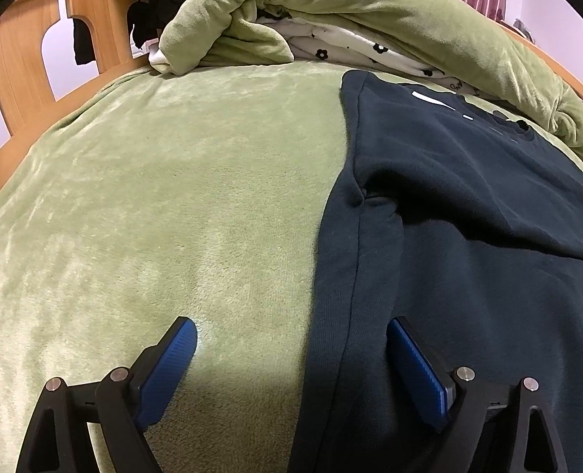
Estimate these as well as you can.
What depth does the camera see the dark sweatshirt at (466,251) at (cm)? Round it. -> approximately 13cm
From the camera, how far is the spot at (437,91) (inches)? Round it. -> approximately 14in
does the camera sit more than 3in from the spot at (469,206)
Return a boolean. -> true
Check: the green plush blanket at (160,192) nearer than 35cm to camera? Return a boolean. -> true
